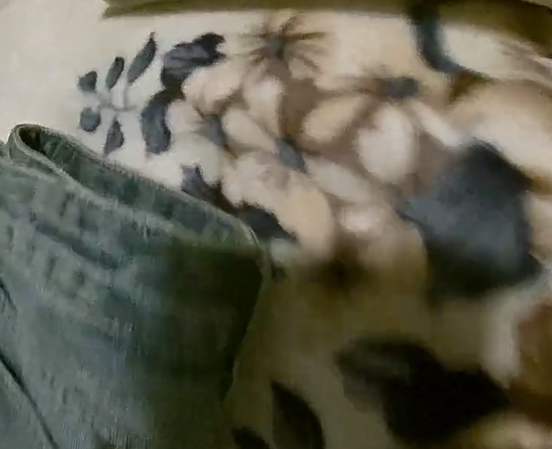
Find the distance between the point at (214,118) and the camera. around 18.1 centimetres
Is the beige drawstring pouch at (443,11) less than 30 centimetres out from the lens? The camera can't see the beige drawstring pouch from here.
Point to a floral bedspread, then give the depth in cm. (363,153), 15.1 centimetres
